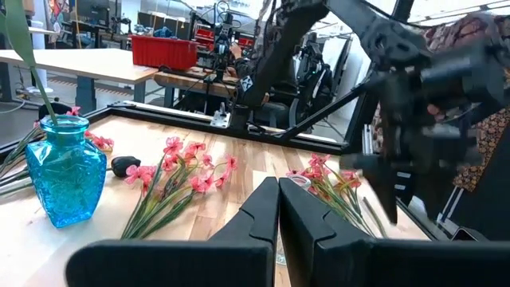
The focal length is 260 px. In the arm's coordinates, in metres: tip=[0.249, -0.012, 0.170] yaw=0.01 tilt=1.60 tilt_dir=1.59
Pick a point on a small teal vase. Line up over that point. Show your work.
Small teal vase: pixel (66, 162)
Where the gripper would land: below the image
Gap right in the image ≈ -0.216 m
Gap up in the image ≈ 0.173 m
Image right, in the arm's axes = (cos(yaw), sin(yaw)) = (cos(0.01), sin(0.01)) = (1.000, 0.010)
Image up, in the arm's axes = (-sin(yaw), cos(yaw)) = (-0.010, 1.000)
Move = gap right × image right + gap up × image up = -0.216 × (1.000, 0.010) + 0.173 × (-0.010, 1.000) = (-0.218, 0.171) m
Target = tip + move = (0.249, -0.012) + (-0.218, 0.171) = (0.031, 0.159) m
Length of the move = √((-0.218)² + 0.171²) = 0.277 m
Lined up to begin with (within 0.02 m)? 0.277 ≥ 0.02, so no
